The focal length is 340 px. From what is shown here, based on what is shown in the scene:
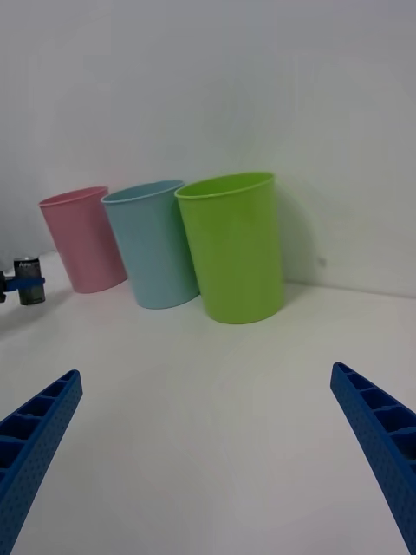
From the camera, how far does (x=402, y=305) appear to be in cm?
49.6

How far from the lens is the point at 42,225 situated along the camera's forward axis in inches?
43.84

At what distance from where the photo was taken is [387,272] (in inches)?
20.37

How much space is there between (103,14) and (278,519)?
797 millimetres

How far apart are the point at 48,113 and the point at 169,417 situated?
80.4cm

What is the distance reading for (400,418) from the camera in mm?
113

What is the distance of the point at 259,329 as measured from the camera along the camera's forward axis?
20.88 inches

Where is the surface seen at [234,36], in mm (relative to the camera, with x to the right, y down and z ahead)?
(44, -356, 493)

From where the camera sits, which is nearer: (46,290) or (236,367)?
(236,367)

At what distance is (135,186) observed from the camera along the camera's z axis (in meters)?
0.751

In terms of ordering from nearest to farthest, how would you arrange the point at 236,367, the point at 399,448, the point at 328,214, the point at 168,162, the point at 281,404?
the point at 399,448, the point at 281,404, the point at 236,367, the point at 328,214, the point at 168,162

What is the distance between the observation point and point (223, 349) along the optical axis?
19.81 inches

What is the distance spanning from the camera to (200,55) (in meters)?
0.536

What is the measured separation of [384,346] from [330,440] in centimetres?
16.0

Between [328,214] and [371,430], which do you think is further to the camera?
[328,214]

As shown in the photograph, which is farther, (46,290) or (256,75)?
(46,290)

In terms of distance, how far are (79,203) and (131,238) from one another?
0.184m

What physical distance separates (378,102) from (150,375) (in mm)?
471

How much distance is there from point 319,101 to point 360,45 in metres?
0.077

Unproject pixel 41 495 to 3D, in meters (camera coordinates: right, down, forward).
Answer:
(-0.174, 0.229, 0.358)

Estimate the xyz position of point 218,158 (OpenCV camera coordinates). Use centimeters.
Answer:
(2.6, -21.6, 60.4)

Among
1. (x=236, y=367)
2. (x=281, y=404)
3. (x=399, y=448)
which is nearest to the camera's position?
(x=399, y=448)

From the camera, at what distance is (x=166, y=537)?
0.978 ft
